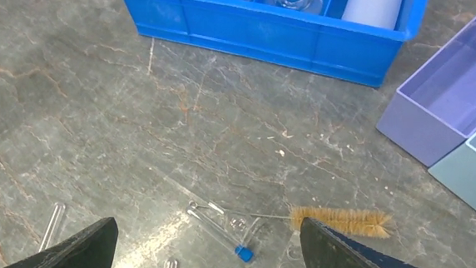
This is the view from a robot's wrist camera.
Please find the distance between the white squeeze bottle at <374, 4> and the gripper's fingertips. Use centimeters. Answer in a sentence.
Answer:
Measured from the fingertips, the white squeeze bottle at <374, 4> is 35.8 cm away.
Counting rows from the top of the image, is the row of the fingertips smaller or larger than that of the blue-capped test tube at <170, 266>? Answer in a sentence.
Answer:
The row number is smaller for the fingertips.
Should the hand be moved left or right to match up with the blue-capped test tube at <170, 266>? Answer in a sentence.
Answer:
The lateral correction needed for the blue-capped test tube at <170, 266> is to the left.
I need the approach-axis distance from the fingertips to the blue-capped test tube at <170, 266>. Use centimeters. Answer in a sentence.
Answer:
To be level with the blue-capped test tube at <170, 266>, the gripper must still advance 7.6 cm.
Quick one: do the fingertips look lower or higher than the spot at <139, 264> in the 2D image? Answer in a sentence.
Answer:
The fingertips are higher in the 2D image.
